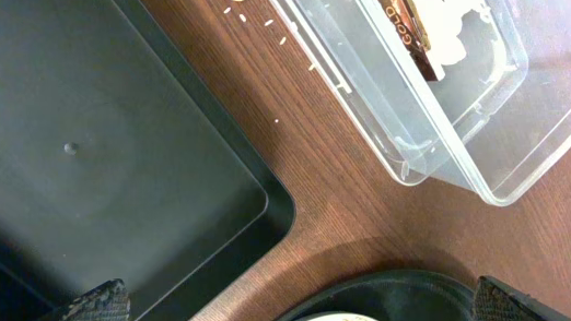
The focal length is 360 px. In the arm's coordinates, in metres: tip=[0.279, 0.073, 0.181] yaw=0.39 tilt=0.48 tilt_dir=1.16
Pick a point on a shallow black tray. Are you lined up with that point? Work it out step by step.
Shallow black tray: at (117, 186)
Spot straight below the gripper: (215, 184)
Offset right in the image ≈ -0.067 m
Offset up in the image ≈ 0.003 m
Image right, in the arm's axes = (cos(yaw), sin(yaw)) = (cos(0.39), sin(0.39)) = (0.925, 0.380)
Image up, in the arm's axes = (-sin(yaw), cos(yaw)) = (-0.380, 0.925)
Move = offset right × image right + offset up × image up = -0.067 × (0.925, 0.380) + 0.003 × (-0.380, 0.925) = (-0.063, -0.023) m
Target = tip + move = (0.279, 0.073) + (-0.063, -0.023) = (0.216, 0.050) m
Length of the move = √((-0.063)² + (-0.023)²) = 0.067 m
Lined up (within 0.02 m)? 0.067 ≥ 0.02, so no
